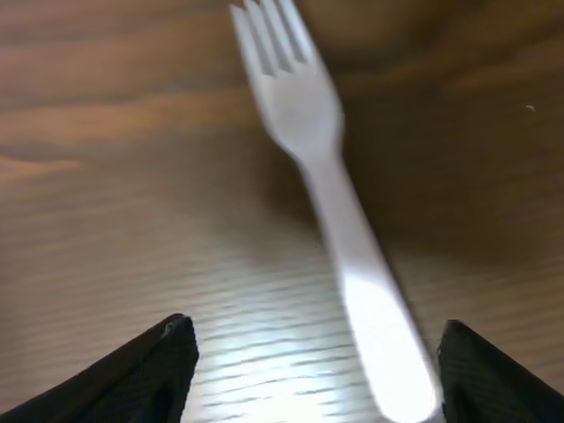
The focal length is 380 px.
| pixel x=299, y=290 / pixel x=536, y=108 distance (inches) | 4 |
| 3D distance between pixel x=46, y=132 and pixel x=311, y=69 (inches) | 4 |
| pixel x=536, y=108 range from camera (inches) | 5 |
| the white fork near x=327, y=176 range from camera (inches) | 5 |
| camera range to pixel x=445, y=108 (inches) | 5 |
| pixel x=281, y=261 z distance from camera (inches) | 6 |
| pixel x=46, y=132 camera distance (inches) | 6 |
